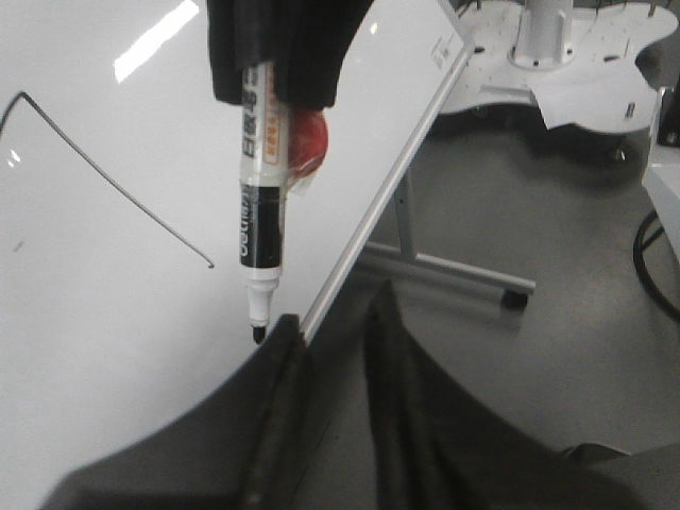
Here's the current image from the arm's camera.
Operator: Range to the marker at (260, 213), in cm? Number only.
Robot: 16.1
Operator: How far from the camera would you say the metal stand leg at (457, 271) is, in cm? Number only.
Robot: 131.0
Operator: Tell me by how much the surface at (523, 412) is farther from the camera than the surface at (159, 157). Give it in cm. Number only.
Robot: 73.1
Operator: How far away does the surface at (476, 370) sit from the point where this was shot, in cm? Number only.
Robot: 120.4
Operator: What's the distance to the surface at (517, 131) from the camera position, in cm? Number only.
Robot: 176.0
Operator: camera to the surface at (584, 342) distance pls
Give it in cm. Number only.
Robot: 121.0
